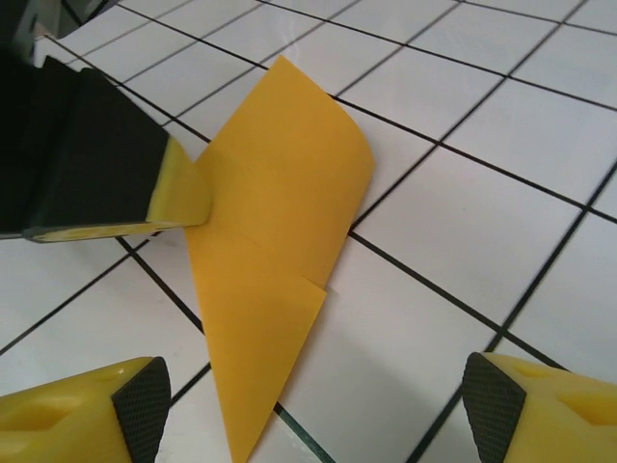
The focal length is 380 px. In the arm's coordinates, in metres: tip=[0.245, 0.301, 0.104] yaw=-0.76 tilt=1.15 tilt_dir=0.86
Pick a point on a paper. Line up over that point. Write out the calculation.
Paper: at (287, 166)
Where the gripper would land: (343, 449)
Offset right in the picture ≈ -0.017 m
Offset up in the picture ≈ 0.121 m
Picture right, in the arm's axes = (cos(yaw), sin(yaw)) = (cos(-0.76), sin(-0.76)) = (0.725, -0.689)
Picture up, in the arm's axes = (-sin(yaw), cos(yaw)) = (0.689, 0.725)
Move = offset right × picture right + offset up × picture up = -0.017 × (0.725, -0.689) + 0.121 × (0.689, 0.725) = (0.071, 0.099) m
Goal = tip + move = (0.245, 0.301) + (0.071, 0.099) = (0.316, 0.400) m
Length of the move = √(0.071² + 0.099²) = 0.122 m
Lined up before the move (within 0.02 m)? 0.122 ≥ 0.02, so no
